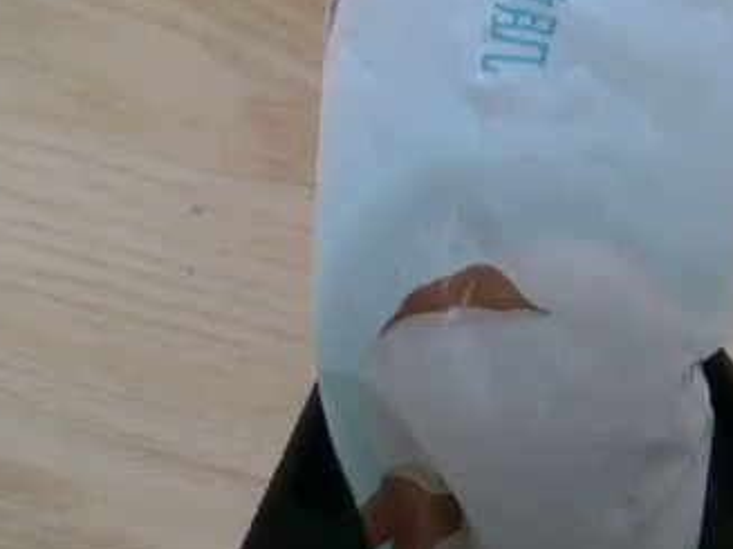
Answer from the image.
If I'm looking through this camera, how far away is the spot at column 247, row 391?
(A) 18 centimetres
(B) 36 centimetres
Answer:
A
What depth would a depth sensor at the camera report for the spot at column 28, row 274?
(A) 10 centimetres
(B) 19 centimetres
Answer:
B
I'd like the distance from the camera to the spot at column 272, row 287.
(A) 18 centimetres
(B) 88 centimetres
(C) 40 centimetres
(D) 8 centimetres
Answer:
A
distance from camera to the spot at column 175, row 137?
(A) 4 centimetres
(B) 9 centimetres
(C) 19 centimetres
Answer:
C
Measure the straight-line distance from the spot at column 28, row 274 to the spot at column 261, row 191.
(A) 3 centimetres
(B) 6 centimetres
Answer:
B
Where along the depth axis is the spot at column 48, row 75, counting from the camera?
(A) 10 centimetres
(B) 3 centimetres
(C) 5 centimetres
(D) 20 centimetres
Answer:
D
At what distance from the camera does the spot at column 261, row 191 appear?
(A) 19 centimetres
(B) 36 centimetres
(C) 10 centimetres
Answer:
A
